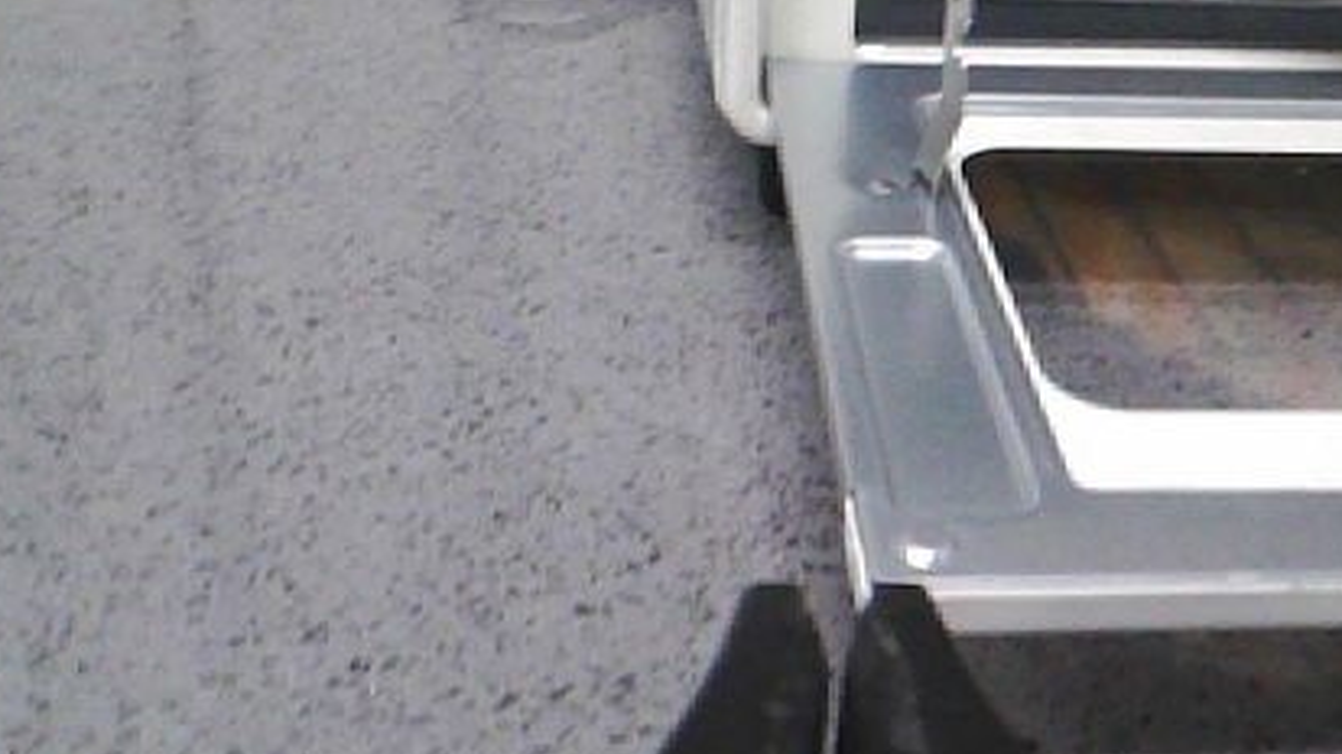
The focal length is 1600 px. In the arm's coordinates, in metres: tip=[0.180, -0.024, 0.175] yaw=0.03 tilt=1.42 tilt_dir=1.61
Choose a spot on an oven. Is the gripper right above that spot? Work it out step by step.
Oven: at (1281, 323)
Spot straight below the gripper: below the picture
Offset right in the picture ≈ 0.084 m
Offset up in the picture ≈ 0.176 m
Picture right, in the arm's axes = (cos(yaw), sin(yaw)) = (cos(0.03), sin(0.03)) = (1.000, 0.030)
Picture up, in the arm's axes = (-sin(yaw), cos(yaw)) = (-0.030, 1.000)
Move = offset right × picture right + offset up × picture up = 0.084 × (1.000, 0.030) + 0.176 × (-0.030, 1.000) = (0.079, 0.179) m
Target = tip + move = (0.180, -0.024) + (0.079, 0.179) = (0.259, 0.155) m
Distance to move = √(0.079² + 0.179²) = 0.196 m
Lined up (within 0.02 m)? 0.196 ≥ 0.02, so no
